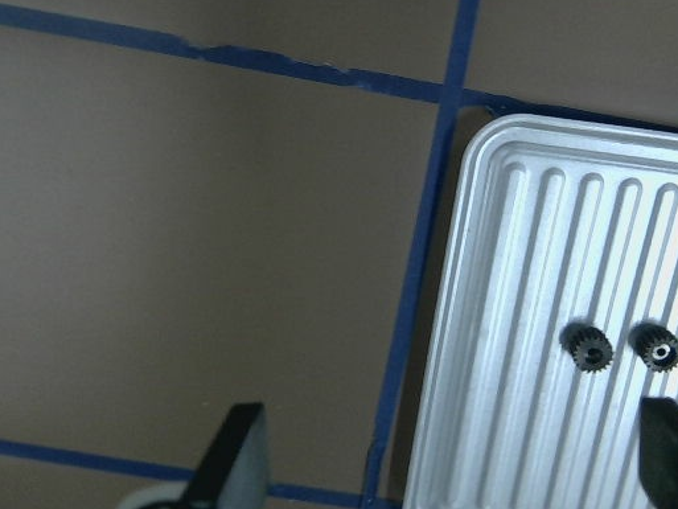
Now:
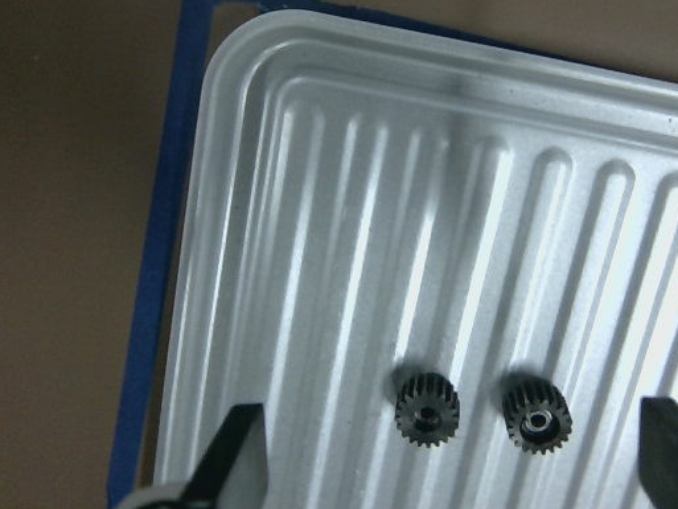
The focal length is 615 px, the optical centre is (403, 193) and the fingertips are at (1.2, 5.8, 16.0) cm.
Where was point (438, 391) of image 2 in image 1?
[598, 338]
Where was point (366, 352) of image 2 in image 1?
[549, 316]
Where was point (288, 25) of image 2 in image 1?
[512, 122]
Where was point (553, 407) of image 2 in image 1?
[670, 343]
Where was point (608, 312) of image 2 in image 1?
out of view
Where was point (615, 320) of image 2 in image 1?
out of view
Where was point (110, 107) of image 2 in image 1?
[391, 175]
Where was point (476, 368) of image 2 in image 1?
[619, 322]
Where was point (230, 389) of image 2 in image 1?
[462, 345]
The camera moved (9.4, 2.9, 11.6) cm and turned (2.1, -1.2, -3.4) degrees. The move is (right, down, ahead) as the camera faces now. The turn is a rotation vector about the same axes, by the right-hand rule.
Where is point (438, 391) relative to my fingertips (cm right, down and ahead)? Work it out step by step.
Same point in image 1: (598, 338)
Lens distortion: small
Corrected for the turn = (598, 338) rotated by (-2.1, 1.2, 3.4) degrees = (604, 375)
Shift in x = 604 - 438 = 166 px
Pixels from centre = 604 - 403 = 201 px
Depth = (focal length * move right - pixels from centre * move ahead) / shift = (615 * 9.4 - 201 * 11.6) / 166 = (5781 - 2331.6) / 166 = 3449.4 / 166 = 20.8 cm
Right of the camera = (x - centre x) * depth / focal length = (438 - 403) * 20.8 / 615 = 1.2 cm
Down from the camera = (y - centre y) * depth / focal length = (391 - 193) * 20.8 / 615 = 6.7 cm
From the fingertips = (right, down, depth) - fingertips = (1.2, 6.7, 20.8) - (1.2, 5.8, 16.0) = (0.0, 0.9, 4.8) cm
Between the fingers? no
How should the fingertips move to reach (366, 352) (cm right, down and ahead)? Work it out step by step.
Same point in image 1: (549, 316)
Lens distortion: small
Corrected for the turn = (549, 316) rotated by (-2.1, 1.2, 3.4) degrees = (556, 349)
Shift in x = 556 - 366 = 190 px
Pixels from centre = 556 - 403 = 153 px
Depth = (focal length * move right - pixels from centre * move ahead) / shift = (615 * 9.4 - 153 * 11.6) / 190 = (5781 - 1774.8) / 190 = 4006.2 / 190 = 21.1 cm
Right of the camera = (x - centre x) * depth / focal length = (366 - 403) * 21.1 / 615 = -1.3 cm
Down from the camera = (y - centre y) * depth / focal length = (352 - 193) * 21.1 / 615 = 5.5 cm
From the fingertips = (right, down, depth) - fingertips = (-1.3, 5.5, 21.1) - (1.2, 5.8, 16.0) = (-2.5, -0.3, 5.1) cm
Between the fingers? no
